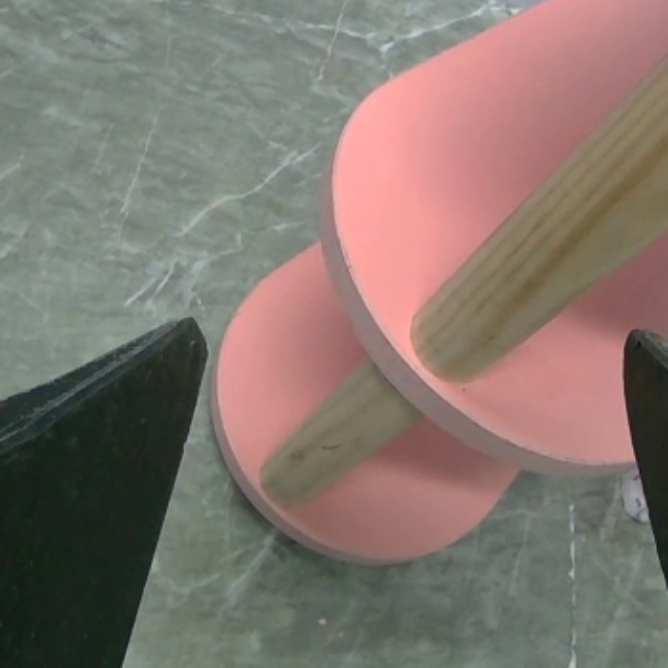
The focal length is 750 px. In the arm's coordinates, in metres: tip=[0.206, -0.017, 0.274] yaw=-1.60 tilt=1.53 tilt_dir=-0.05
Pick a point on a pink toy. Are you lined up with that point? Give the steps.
Pink toy: at (598, 171)
Spot straight below the gripper: (149, 597)
Error right in the image ≈ 0.035 m
Error up in the image ≈ 0.043 m
Image right, in the arm's axes = (cos(yaw), sin(yaw)) = (cos(-1.60), sin(-1.60)) = (-0.029, -1.000)
Image up, in the arm's axes = (-sin(yaw), cos(yaw)) = (1.000, -0.029)
Move = error right × image right + error up × image up = 0.035 × (-0.029, -1.000) + 0.043 × (1.000, -0.029) = (0.042, -0.036) m
Target = tip + move = (0.206, -0.017) + (0.042, -0.036) = (0.248, -0.053) m
Distance to move = √(0.042² + (-0.036)²) = 0.055 m
Lined up (within 0.02 m)? 0.055 ≥ 0.02, so no
